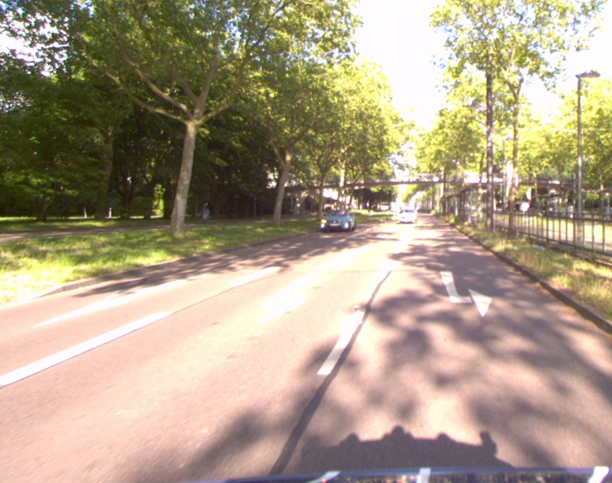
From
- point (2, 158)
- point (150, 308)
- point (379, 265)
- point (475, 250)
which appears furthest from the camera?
point (2, 158)

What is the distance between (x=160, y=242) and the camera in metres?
20.4

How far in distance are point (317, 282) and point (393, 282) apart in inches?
66.0

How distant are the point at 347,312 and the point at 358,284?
114 inches

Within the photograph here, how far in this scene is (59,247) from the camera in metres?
17.5

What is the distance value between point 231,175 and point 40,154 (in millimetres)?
20163

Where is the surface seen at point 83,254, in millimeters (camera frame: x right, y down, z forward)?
(-5630, 283, 15866)

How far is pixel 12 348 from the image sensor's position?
25.2 feet

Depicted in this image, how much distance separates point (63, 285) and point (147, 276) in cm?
267

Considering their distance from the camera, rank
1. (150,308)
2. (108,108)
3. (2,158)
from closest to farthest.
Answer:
(150,308), (2,158), (108,108)

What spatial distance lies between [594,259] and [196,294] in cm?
823

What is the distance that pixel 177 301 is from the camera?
34.6ft

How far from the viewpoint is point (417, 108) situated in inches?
1604

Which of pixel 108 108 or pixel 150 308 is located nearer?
pixel 150 308

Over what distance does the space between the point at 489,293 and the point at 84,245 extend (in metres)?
13.6

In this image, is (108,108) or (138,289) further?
(108,108)

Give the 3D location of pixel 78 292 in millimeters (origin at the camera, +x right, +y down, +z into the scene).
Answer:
(-4305, 982, 11921)

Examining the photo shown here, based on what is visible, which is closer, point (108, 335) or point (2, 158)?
point (108, 335)

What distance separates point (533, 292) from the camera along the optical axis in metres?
8.88

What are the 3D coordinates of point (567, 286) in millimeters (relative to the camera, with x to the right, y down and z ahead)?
(4421, 784, 8098)

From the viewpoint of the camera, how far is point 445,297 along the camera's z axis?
29.9 ft

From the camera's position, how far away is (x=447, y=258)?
15.4 metres

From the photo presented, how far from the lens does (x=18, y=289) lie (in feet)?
37.7
